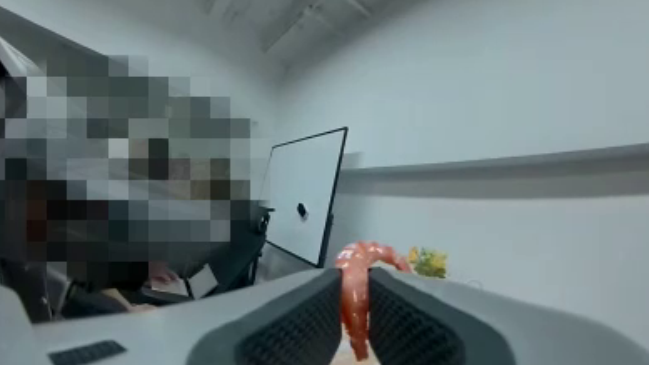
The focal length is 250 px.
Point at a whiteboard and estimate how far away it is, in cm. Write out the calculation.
Position in the image: (302, 172)
Endpoints: (288, 252), (310, 137)
Size in the image = sqrt((310 - 288)^2 + (252 - 137)^2) = 117 px
True size: about 78.3 cm
Distance from the camera = focal length * true size / size in the image = 250 * 78.3 / 117 = 167.3 cm
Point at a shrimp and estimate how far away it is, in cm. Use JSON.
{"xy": [357, 300], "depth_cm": 9.9}
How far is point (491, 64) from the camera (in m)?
1.050
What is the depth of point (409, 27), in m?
1.540
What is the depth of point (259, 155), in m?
2.697
